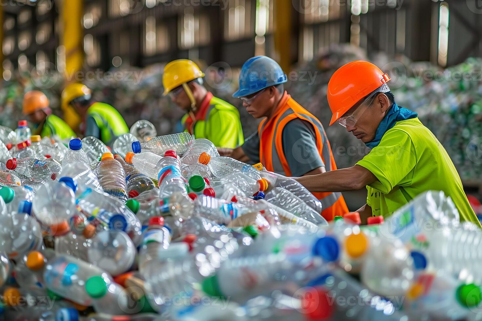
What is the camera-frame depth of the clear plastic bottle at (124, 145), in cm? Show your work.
Edge pixels: (130, 133), (118, 155)
True size across the line of sight ~ 17.2 cm
Apparent size = sqrt((130 - 118)**2 + (155 - 133)**2) = 25 px
Focal length ~ 490 px
Distance from the camera = focal length * true size / apparent size = 490 * 17.2 / 25 = 337.1 cm
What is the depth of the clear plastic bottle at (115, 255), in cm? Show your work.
Edge pixels: (87, 252), (136, 252)
True size across the line of sight ~ 16.5 cm
Apparent size = 136 - 87 = 49 px
Distance from the camera = focal length * true size / apparent size = 490 * 16.5 / 49 = 165.0 cm
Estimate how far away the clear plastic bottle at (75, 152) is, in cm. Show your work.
Edge pixels: (79, 138), (63, 166)
True size across the line of sight ~ 18.0 cm
Apparent size = sqrt((79 - 63)**2 + (166 - 138)**2) = 32 px
Distance from the camera = focal length * true size / apparent size = 490 * 18.0 / 32 = 275.6 cm
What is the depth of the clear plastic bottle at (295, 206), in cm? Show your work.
Edge pixels: (266, 193), (327, 223)
True size across the line of sight ~ 32.9 cm
Apparent size = sqrt((327 - 266)**2 + (223 - 193)**2) = 68 px
Distance from the camera = focal length * true size / apparent size = 490 * 32.9 / 68 = 237.1 cm
